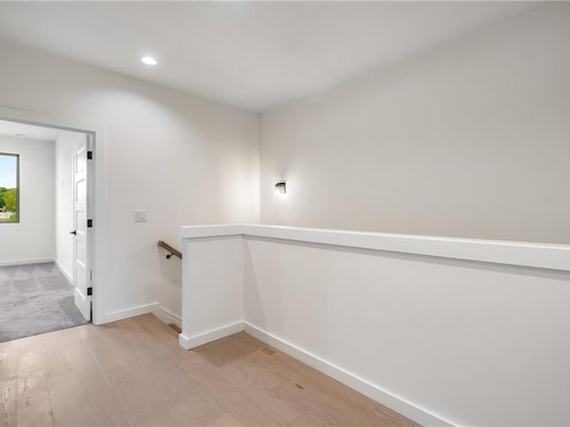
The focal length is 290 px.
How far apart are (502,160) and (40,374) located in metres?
3.79

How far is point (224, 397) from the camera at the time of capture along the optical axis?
1855 mm

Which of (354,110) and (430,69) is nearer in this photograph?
(430,69)

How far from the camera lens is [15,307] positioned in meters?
3.32

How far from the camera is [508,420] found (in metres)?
1.42

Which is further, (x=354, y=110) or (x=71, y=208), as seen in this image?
(x=71, y=208)

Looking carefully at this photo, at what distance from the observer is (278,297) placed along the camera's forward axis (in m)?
2.48

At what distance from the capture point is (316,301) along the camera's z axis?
7.23 ft

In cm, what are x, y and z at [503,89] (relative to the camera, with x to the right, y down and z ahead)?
(168, -95, 231)

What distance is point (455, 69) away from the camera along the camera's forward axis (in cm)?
253

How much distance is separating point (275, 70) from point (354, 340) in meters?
2.63

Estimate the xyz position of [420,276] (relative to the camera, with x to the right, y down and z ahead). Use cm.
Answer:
(77, 35, 168)

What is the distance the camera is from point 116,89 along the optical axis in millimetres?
2978

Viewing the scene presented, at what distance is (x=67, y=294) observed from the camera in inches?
154

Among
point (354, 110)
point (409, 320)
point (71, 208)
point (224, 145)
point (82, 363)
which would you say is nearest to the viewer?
point (409, 320)

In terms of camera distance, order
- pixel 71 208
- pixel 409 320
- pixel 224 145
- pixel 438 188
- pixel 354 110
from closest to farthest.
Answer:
pixel 409 320 < pixel 438 188 < pixel 354 110 < pixel 224 145 < pixel 71 208

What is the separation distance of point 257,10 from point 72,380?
2939 mm

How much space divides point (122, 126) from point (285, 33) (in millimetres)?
1925

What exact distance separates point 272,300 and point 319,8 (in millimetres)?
2309

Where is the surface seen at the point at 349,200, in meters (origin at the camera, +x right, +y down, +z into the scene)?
(0.72, -0.14, 3.32)

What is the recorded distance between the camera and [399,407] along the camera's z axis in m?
1.76

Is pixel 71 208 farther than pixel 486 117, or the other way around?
pixel 71 208

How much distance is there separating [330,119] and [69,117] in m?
2.72
